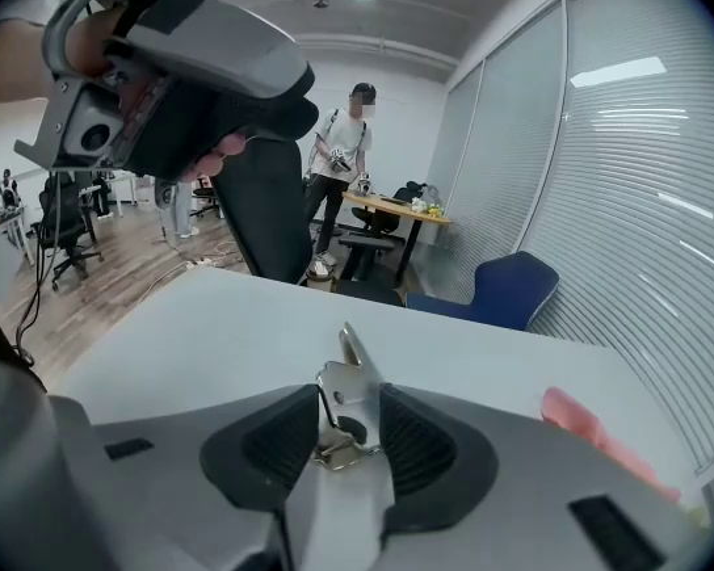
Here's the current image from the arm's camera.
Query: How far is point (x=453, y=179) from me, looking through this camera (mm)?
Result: ~1715 mm
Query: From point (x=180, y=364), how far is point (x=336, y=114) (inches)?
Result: ~75.7 in
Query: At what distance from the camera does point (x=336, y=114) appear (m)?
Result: ~1.350 m
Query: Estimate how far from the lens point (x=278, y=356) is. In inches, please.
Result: ~6.5 in
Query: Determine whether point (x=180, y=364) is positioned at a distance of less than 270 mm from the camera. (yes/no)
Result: yes
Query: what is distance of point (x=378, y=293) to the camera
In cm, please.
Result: ~88.8 cm
